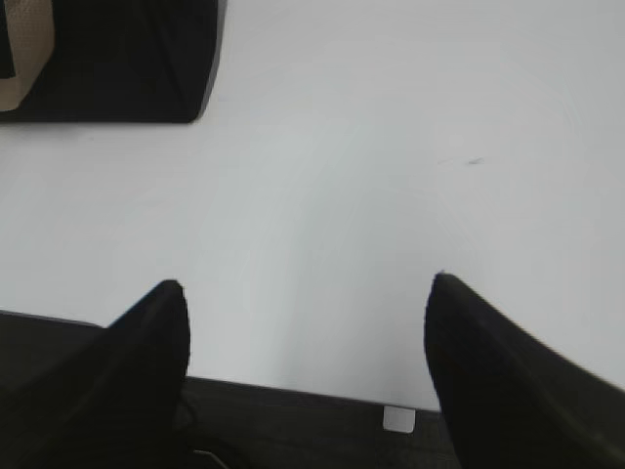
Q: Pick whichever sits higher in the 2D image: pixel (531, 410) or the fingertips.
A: the fingertips
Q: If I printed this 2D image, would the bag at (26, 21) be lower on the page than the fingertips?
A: no
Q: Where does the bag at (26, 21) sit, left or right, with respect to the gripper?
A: left
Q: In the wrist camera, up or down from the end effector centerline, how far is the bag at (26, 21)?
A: 5.9 cm up
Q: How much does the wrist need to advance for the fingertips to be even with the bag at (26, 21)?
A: about 23.1 cm
